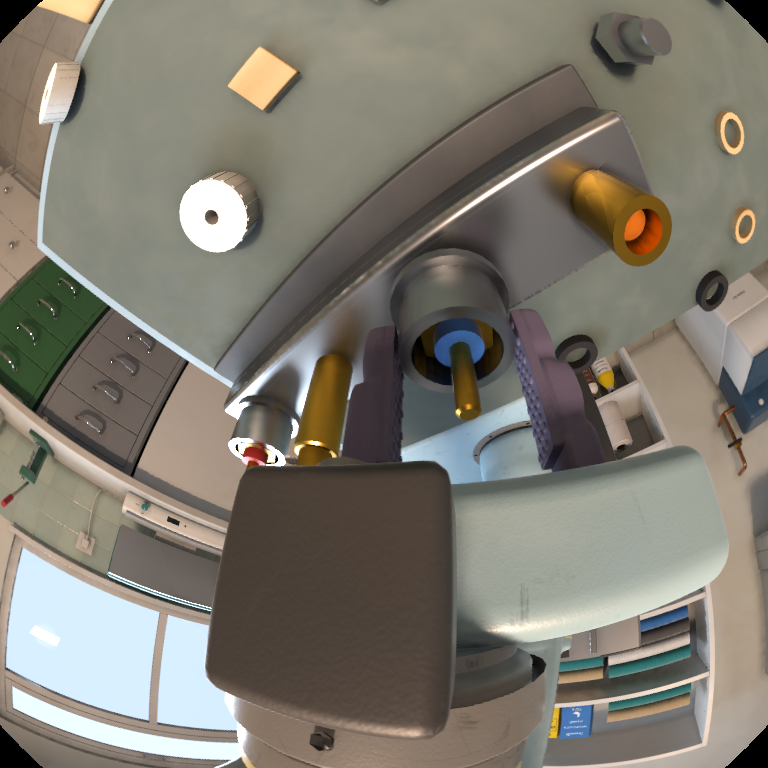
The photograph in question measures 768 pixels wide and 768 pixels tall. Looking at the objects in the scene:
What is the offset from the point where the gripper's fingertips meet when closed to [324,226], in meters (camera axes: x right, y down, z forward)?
(-0.040, -0.071, 0.038)

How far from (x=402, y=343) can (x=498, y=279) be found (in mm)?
47

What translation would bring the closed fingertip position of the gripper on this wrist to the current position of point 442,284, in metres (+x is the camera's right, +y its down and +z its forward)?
(0.013, -0.017, -0.018)

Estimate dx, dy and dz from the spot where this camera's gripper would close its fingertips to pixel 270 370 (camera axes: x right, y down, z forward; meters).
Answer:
(-0.077, 0.009, 0.064)

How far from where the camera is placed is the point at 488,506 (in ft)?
0.165

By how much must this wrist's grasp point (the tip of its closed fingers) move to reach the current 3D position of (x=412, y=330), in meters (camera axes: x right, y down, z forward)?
(0.002, 0.000, -0.019)

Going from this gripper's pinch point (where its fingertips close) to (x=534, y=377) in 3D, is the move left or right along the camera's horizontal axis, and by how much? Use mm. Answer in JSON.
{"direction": "right", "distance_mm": 37}

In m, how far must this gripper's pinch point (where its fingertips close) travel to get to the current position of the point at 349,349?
0.054

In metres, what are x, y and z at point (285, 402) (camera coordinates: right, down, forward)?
(-0.068, 0.013, 0.206)

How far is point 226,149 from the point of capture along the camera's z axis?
0.382ft

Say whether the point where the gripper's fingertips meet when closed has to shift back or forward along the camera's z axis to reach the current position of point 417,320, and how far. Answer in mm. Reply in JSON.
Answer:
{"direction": "back", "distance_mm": 23}

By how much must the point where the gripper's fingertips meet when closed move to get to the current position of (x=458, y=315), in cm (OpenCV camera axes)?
(1.6, -0.4, -2.5)

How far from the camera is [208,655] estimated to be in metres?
0.024

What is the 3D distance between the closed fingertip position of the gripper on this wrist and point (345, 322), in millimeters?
45

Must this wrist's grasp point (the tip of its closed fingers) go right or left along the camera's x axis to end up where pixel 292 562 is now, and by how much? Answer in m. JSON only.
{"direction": "left", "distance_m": 0.018}

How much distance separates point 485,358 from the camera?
0.117m

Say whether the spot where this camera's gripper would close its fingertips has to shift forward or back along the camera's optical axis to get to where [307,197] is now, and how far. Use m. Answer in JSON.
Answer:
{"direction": "forward", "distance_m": 0.024}

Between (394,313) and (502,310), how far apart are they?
4.6 centimetres

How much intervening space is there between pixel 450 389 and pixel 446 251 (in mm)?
53

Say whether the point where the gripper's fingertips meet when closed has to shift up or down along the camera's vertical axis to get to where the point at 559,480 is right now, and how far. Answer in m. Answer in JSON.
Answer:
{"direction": "down", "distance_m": 0.035}
